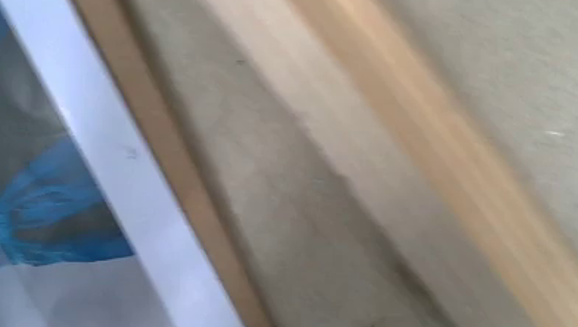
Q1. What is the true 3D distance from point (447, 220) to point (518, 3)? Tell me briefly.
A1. Approximately 1.8 in.

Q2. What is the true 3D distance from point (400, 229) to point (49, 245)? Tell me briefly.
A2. Approximately 3.4 in.

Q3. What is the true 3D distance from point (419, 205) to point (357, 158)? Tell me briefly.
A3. Approximately 0.7 in.

